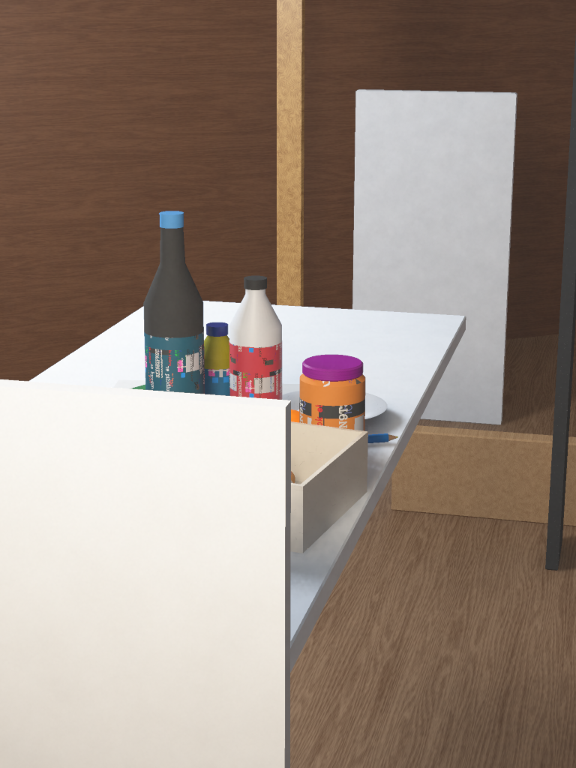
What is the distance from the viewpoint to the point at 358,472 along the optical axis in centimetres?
162.4

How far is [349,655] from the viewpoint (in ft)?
9.782

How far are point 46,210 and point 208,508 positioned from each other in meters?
3.691

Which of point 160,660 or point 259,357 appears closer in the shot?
point 160,660

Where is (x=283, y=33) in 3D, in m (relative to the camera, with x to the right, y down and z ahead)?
(-0.015, -1.055, 4.236)

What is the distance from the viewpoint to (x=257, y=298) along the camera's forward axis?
1.821 meters

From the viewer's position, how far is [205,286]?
5035 millimetres

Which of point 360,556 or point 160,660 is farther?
point 360,556

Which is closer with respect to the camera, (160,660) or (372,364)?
(160,660)

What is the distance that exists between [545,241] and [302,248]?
4.850ft

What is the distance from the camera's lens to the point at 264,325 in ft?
5.955

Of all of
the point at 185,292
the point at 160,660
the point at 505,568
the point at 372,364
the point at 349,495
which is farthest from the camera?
the point at 505,568

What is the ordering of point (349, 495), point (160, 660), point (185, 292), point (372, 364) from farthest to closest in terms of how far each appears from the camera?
point (372, 364) → point (185, 292) → point (349, 495) → point (160, 660)

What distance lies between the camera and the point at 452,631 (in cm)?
309.2

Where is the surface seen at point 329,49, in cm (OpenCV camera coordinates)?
(14.7, -118.3, 498.4)

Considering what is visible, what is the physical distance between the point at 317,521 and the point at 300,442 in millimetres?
177

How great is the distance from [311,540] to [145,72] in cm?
350.4

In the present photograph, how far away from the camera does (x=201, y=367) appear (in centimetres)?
179.2

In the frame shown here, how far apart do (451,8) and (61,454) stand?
4239 millimetres

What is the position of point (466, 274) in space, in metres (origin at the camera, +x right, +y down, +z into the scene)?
(0.558, -0.342, 4.408)

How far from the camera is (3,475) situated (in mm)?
1232

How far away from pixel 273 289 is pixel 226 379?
327.3cm

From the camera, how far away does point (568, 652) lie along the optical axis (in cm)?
299.7
